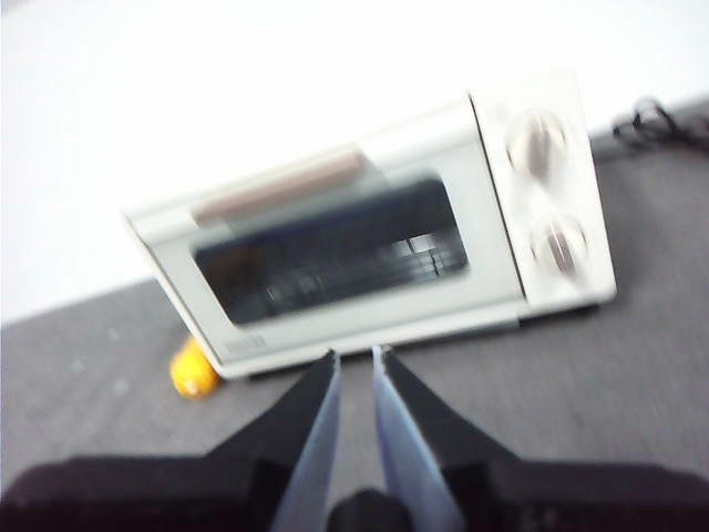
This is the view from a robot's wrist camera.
Give me the depth of the surface at (109,101). Answer in mm. Answer in JSON. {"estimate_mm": 776}
What depth would a depth sensor at the camera report for the surface at (351,226) in mm? Answer in JSON. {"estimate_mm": 387}
Report the depth value at the surface at (40,185). Answer in mm. Answer in JSON. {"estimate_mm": 866}
Looking from the camera, how much further away is the surface at (16,313) than the surface at (312,454) in mm? Answer in JSON. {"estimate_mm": 917}
